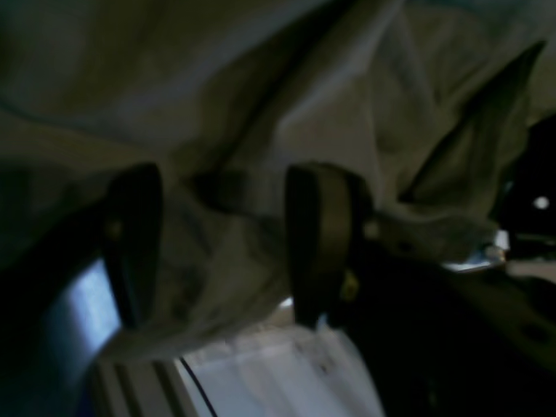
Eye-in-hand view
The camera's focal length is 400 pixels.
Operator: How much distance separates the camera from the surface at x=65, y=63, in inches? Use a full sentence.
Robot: By my estimate, the surface at x=65, y=63 is 4.1 inches from the camera.
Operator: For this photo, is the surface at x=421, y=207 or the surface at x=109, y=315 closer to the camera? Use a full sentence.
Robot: Of the two, the surface at x=421, y=207 and the surface at x=109, y=315, the one nearest the camera is the surface at x=109, y=315.
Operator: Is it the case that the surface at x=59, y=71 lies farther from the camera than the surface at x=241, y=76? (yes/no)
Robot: no
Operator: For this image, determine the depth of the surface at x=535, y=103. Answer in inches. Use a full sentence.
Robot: Measured from the camera, the surface at x=535, y=103 is 10.7 inches away.
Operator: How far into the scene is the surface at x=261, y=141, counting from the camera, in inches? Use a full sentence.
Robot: By my estimate, the surface at x=261, y=141 is 5.8 inches from the camera.
